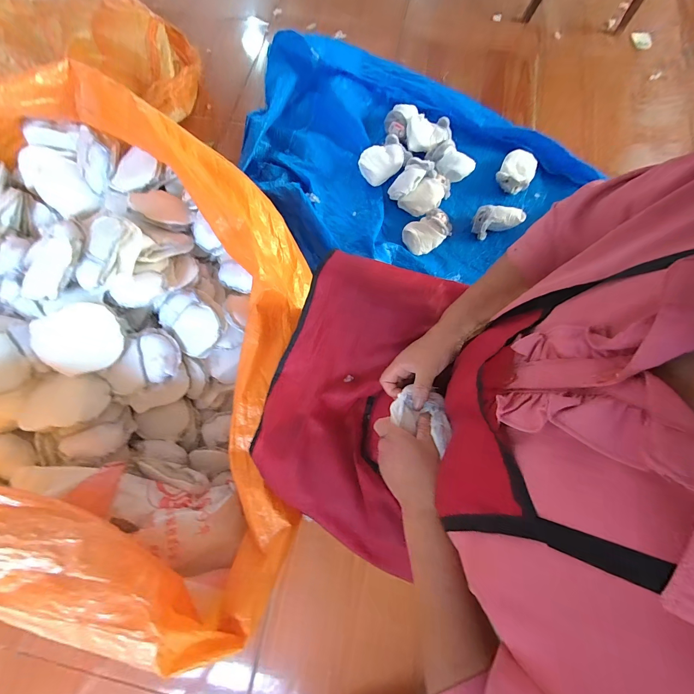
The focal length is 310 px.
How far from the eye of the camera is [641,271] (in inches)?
8.16

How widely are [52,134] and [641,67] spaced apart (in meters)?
2.128

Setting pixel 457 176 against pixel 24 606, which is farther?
pixel 457 176

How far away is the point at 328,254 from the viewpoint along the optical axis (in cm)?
105.5

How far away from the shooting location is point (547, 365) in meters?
0.220

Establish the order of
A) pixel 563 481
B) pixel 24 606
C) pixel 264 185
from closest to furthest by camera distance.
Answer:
1. pixel 563 481
2. pixel 24 606
3. pixel 264 185

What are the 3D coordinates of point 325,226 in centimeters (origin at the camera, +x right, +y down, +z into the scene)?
(-7.4, -41.0, 104.5)

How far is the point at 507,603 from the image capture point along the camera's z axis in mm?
206

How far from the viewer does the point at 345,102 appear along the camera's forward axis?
116.1cm

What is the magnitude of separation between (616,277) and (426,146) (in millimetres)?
1152

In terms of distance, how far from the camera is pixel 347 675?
0.797 metres

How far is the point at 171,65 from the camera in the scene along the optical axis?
1.122 m

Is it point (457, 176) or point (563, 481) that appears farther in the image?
point (457, 176)

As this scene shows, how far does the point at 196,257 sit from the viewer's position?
0.848 meters

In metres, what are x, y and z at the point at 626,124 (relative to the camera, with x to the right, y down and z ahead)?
(1.126, -0.900, 1.240)

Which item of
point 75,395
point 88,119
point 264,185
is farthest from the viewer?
point 264,185

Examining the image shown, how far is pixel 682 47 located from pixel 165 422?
7.795 feet

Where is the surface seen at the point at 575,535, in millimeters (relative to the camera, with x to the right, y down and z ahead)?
(128, 106, 174)

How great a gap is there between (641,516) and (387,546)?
1.224 ft

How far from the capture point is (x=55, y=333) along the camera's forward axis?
64.8 cm

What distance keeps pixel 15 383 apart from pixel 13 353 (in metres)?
0.066

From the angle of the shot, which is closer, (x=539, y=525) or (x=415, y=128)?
(x=539, y=525)

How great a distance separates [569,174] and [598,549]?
1321mm
